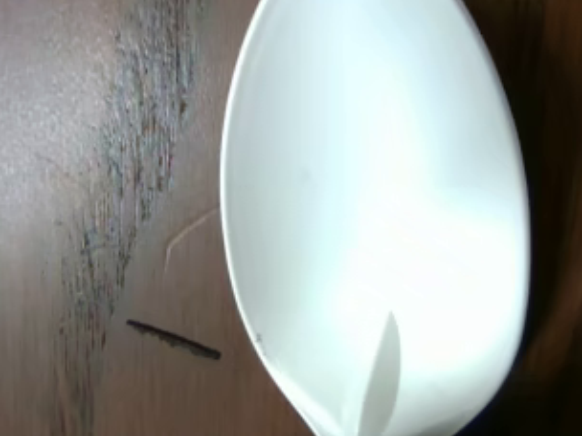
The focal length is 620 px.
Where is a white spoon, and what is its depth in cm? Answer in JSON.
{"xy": [378, 201], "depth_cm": 8.1}
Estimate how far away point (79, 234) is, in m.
0.086
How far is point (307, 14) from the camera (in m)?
0.075
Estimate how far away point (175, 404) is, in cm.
9.3
